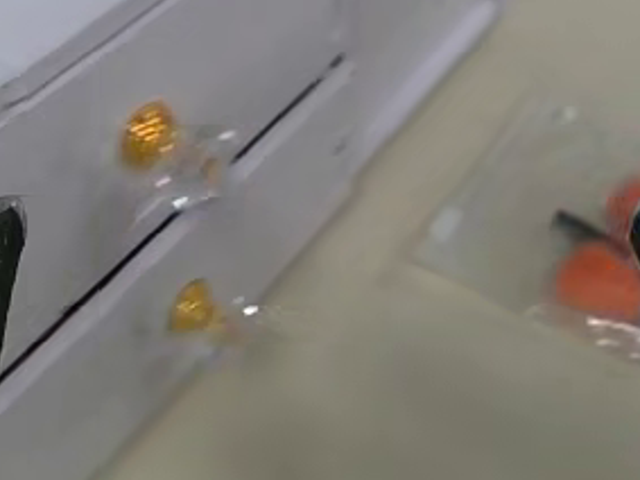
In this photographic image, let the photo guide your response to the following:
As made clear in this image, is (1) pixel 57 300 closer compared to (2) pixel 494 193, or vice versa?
(1) pixel 57 300

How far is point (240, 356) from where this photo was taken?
0.245 m

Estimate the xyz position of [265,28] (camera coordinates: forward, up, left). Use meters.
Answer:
(0.193, 0.047, 0.012)

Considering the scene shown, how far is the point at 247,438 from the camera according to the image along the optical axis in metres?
0.229

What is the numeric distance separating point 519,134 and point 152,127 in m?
0.169

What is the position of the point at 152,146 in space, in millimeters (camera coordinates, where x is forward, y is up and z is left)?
(170, 18, 33)

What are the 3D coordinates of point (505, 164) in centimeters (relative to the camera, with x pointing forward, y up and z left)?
(29.7, 2.6, -6.0)

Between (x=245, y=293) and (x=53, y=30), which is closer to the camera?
(x=53, y=30)

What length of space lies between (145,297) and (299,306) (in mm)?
70

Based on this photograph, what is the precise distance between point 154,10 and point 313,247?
0.403 feet

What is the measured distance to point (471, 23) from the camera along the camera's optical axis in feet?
1.064

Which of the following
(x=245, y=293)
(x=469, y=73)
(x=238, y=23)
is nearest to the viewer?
(x=238, y=23)

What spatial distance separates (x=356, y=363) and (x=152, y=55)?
0.113 metres

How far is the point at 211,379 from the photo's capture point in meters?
0.240

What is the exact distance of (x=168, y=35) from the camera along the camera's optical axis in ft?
0.544

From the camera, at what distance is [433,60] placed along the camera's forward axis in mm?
309

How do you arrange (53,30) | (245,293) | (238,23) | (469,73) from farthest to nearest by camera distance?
(469,73) → (245,293) → (238,23) → (53,30)

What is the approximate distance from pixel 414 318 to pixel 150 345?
0.266 ft

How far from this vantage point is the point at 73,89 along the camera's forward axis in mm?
150

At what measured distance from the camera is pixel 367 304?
25.8 centimetres

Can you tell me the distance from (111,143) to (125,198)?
0.014 metres

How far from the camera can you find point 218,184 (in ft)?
0.636
